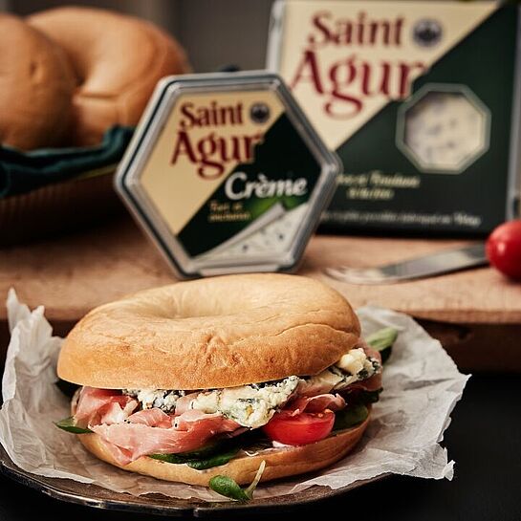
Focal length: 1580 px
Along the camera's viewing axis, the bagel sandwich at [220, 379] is 55 cm out.
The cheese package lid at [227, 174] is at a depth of 73 cm.
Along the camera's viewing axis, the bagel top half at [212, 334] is 56 cm out.
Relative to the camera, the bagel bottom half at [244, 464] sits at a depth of 55 cm.
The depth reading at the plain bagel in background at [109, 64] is 83 cm.
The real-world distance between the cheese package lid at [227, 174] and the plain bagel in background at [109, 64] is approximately 13 cm.
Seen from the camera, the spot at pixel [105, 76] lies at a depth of 83 cm.
